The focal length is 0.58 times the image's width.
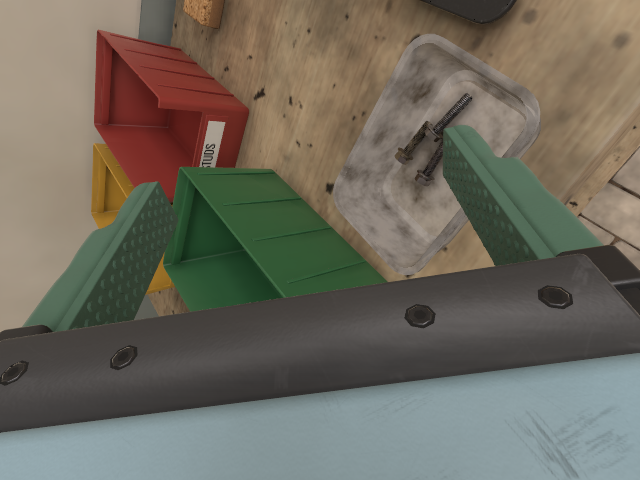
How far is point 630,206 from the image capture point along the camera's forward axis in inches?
36.96

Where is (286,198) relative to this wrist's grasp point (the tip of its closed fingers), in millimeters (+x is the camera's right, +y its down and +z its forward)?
(-31, -23, 286)

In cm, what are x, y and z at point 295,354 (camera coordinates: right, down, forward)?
(-0.4, 1.8, 5.9)

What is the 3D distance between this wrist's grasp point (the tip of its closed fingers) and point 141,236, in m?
0.063

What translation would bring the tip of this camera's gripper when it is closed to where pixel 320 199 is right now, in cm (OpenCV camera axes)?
(0.8, -2.2, 29.0)

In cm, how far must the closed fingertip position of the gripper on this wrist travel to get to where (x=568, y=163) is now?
21.1

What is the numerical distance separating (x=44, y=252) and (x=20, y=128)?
0.270 m

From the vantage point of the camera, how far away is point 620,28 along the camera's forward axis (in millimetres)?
230

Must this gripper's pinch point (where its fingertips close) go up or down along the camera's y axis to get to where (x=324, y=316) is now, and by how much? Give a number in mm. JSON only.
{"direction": "down", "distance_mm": 38}

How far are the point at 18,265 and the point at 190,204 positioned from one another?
545 millimetres

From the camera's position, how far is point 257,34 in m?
0.480

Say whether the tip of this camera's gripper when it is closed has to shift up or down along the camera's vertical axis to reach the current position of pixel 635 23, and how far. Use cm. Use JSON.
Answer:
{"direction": "up", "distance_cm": 10.4}

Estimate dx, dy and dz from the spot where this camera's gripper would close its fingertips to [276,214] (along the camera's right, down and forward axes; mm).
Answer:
(-40, -2, 255)

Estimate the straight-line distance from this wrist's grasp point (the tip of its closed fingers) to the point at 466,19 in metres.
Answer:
0.221

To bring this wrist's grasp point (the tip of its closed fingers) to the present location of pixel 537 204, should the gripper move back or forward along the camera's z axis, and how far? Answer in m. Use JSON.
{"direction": "back", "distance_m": 0.056}

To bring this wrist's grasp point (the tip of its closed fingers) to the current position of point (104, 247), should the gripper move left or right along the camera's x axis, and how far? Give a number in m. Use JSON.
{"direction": "left", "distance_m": 0.059}

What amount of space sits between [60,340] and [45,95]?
2.291 ft

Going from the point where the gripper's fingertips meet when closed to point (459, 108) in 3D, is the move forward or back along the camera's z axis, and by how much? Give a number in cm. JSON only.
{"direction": "forward", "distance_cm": 14.6}

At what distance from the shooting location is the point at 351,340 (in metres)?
0.059

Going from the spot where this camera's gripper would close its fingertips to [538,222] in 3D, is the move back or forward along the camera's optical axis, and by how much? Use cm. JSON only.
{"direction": "back", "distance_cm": 6.1}
